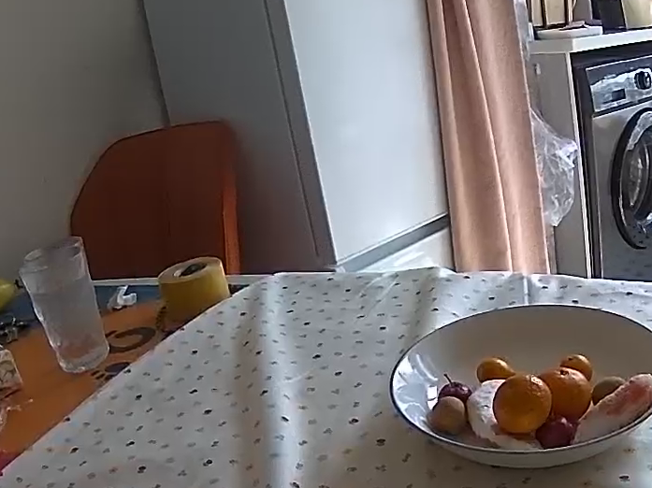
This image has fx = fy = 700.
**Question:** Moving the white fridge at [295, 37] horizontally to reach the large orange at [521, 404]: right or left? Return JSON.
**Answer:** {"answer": "right"}

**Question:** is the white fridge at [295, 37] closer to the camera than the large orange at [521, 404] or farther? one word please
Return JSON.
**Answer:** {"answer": "farther"}

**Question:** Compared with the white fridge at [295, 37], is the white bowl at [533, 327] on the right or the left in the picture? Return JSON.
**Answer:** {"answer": "right"}

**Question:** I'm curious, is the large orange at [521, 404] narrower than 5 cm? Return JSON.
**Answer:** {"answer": true}

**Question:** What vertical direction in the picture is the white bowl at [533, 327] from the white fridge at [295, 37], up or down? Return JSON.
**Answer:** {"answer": "down"}

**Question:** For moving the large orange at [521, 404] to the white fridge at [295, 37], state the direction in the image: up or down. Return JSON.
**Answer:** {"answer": "up"}

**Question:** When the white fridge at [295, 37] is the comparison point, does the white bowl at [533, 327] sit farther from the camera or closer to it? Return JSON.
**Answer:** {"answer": "closer"}

